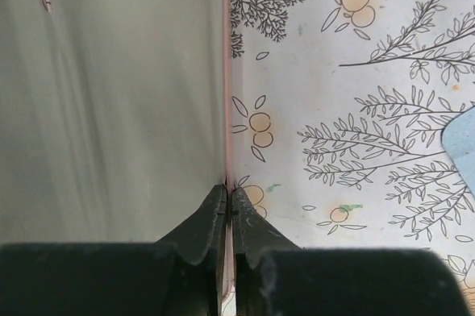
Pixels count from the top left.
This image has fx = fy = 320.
Seen from the wrist camera, the small light blue cloth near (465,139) is offset from the fingertips by 99 millimeters to the right.
In the gripper's forward direction, the gap from the tips to the small light blue cloth measures 7 millimeters.
